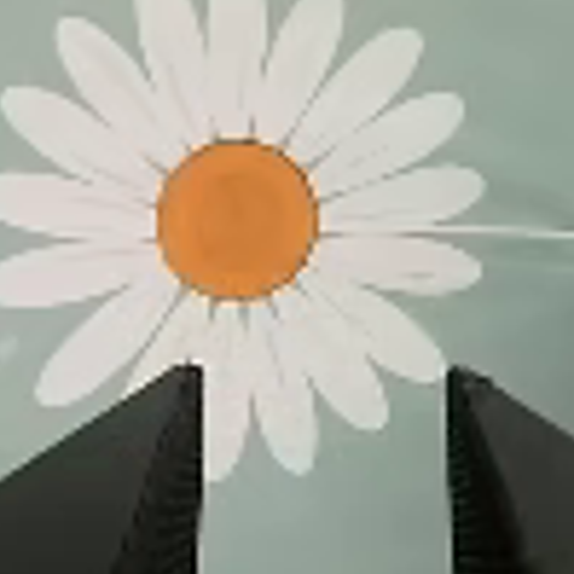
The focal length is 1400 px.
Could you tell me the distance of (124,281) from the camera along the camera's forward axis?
327mm

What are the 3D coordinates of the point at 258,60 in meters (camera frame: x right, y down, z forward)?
(-0.007, -0.053, 0.326)

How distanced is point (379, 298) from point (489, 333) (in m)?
0.030

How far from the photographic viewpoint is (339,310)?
33.8 cm

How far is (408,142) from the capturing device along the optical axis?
0.335 metres

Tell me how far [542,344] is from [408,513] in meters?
0.053

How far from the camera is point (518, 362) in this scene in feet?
1.142

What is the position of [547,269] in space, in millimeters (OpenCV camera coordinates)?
(65, -4, 346)

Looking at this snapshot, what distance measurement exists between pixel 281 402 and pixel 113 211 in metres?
0.061

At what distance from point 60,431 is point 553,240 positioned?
128 mm

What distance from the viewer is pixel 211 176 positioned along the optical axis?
327 mm

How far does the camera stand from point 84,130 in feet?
1.053

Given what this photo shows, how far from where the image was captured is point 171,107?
32.4 cm

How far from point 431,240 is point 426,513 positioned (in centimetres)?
6.8

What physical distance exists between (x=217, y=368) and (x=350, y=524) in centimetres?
5.2

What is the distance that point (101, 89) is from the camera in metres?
0.320

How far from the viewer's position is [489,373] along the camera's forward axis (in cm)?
34.7

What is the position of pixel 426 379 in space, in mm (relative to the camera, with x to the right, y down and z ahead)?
(34, 23, 344)
